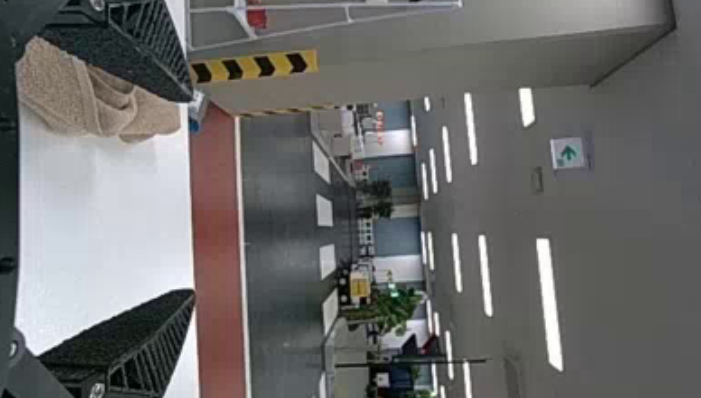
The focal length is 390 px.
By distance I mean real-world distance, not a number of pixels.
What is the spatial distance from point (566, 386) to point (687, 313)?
1.917 metres

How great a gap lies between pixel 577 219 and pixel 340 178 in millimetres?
8014

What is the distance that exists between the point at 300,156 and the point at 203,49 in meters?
3.485

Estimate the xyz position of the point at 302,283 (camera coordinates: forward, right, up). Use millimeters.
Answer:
(5101, -622, -1088)

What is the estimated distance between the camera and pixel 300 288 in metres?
5.003

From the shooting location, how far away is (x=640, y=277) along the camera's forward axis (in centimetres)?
247.0

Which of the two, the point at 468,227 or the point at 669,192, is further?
the point at 468,227

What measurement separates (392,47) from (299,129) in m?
3.781

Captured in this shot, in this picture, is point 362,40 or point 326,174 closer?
point 362,40

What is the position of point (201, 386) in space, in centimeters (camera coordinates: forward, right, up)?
(224.3, -85.6, -107.3)

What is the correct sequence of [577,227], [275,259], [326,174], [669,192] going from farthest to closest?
[326,174] → [275,259] → [577,227] → [669,192]

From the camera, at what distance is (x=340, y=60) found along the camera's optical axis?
2.179 metres

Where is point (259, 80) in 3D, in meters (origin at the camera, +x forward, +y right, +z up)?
(2.351, -0.551, 0.715)

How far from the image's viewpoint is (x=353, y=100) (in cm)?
281.9

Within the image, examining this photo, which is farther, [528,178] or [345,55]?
[528,178]

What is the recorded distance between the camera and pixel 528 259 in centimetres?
438.6

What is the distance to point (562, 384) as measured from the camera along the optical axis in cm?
374.8

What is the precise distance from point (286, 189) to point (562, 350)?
331.6cm

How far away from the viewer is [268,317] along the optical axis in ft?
11.845

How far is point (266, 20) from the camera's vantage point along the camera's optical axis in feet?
6.770

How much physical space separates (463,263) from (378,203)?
387.9 cm

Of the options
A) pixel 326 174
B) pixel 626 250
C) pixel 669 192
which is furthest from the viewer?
pixel 326 174

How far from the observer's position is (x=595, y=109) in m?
2.808
